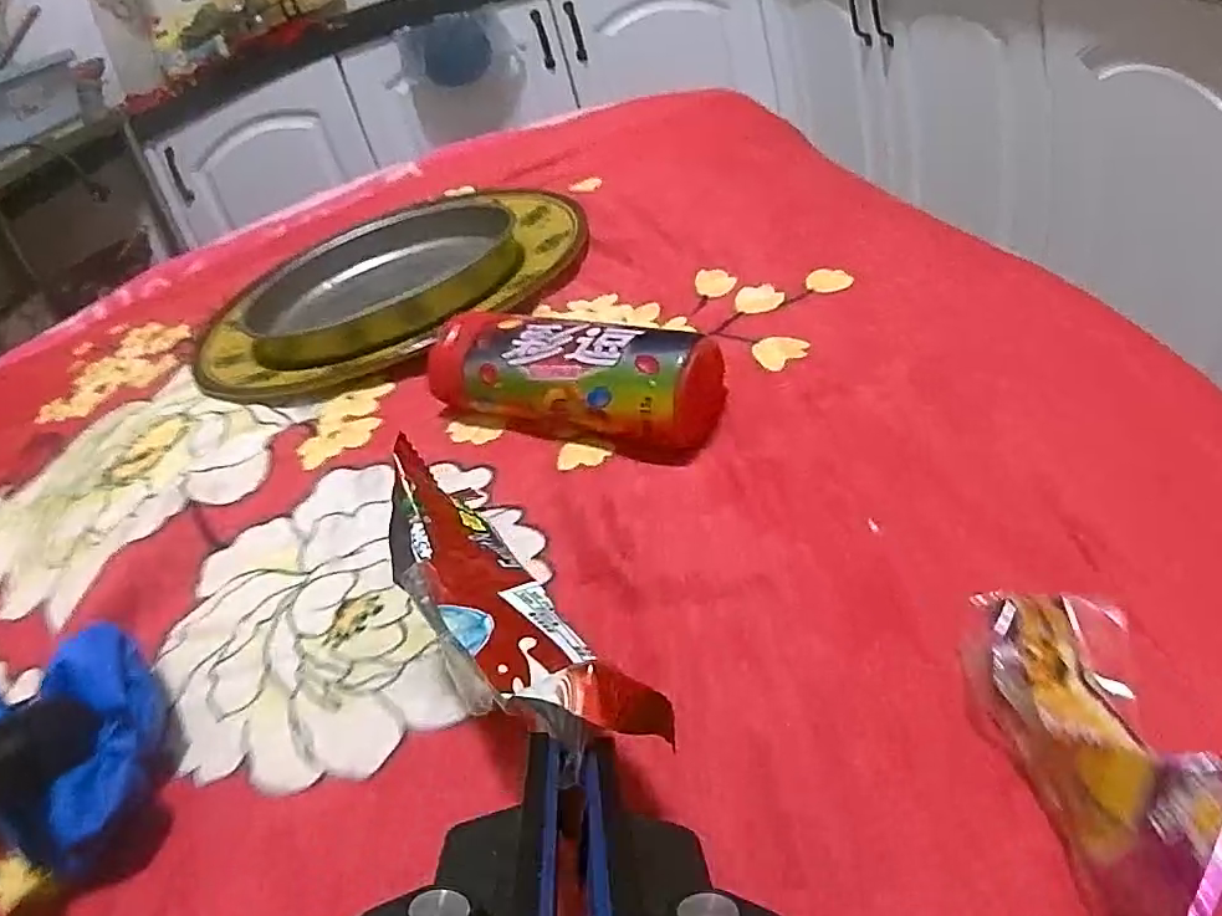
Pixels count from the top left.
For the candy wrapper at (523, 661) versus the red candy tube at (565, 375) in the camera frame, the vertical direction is down.
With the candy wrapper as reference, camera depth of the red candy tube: farther.
